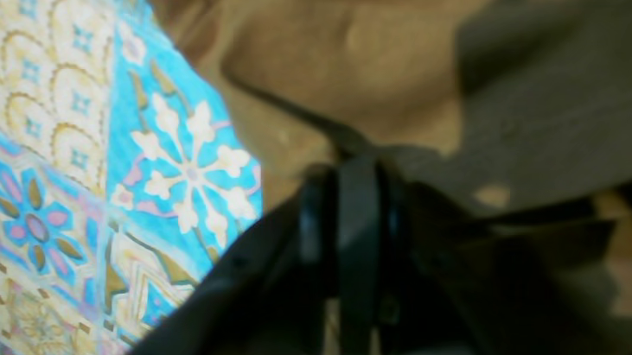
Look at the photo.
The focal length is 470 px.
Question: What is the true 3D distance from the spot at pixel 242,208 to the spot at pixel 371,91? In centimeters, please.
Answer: 8.8 cm

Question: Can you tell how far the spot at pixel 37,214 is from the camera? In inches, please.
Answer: 10.4 in

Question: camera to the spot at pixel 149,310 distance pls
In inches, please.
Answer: 9.8 in

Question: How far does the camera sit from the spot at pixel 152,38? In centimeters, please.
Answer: 18.6 cm

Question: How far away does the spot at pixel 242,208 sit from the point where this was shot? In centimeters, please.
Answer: 19.4 cm

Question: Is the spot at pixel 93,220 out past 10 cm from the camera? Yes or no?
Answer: yes

